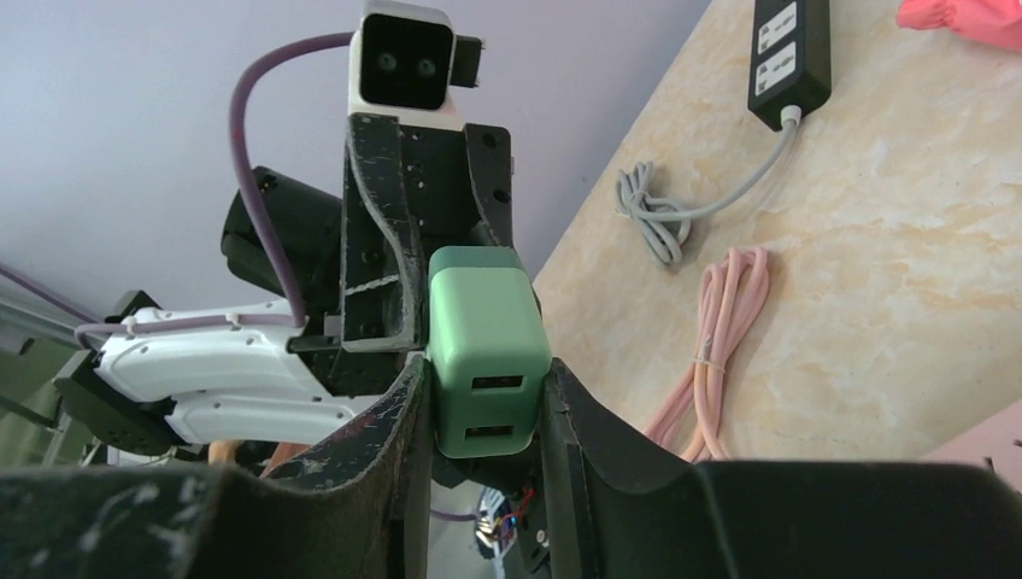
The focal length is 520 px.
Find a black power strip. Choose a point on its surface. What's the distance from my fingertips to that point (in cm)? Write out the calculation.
Where the fingertips would meet: pixel (497, 365), depth ≈ 14.9 cm
Black power strip: pixel (790, 69), depth ≈ 38.3 cm
Forward = object depth - fingertip depth = 38.3 - 14.9 = 23.4 cm
Right of the fingertips ≈ 21.1 cm
Down from the fingertips ≈ -18.6 cm
Distance = √(forward² + right² + down²) = √(23.4² + 21.1² + (-18.6)²) = 36.6 cm
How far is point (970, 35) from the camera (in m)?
0.269
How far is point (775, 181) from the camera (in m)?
0.390
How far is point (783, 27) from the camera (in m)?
0.411
